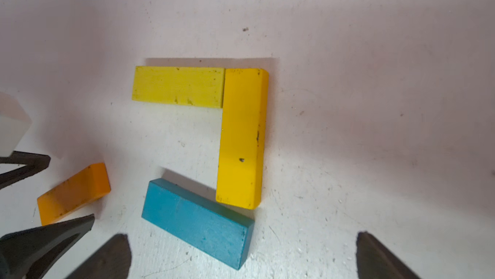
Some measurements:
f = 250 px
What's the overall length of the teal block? 0.092 meters
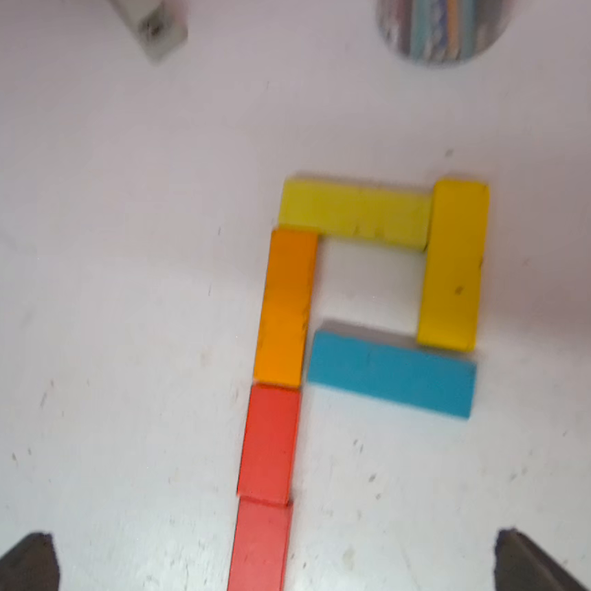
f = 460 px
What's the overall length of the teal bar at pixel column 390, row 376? 0.091 meters
